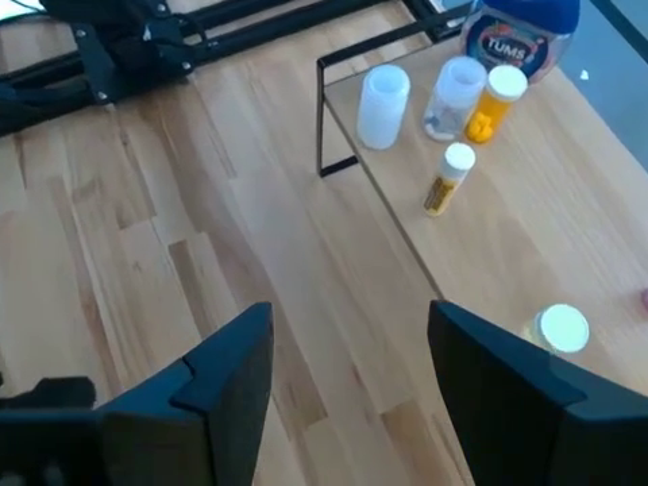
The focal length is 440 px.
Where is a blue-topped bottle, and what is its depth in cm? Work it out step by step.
Pixel: (519, 31)
Edges: (465, 42), (569, 42)
Apparent span = 569 - 465 = 104 px
Real span ≈ 7.3 cm
Depth = focal length · real span / apparent span = 440 · 7.3 / 104 = 30.9 cm
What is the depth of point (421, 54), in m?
0.384
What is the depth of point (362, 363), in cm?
43.6
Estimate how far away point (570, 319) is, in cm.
23.9
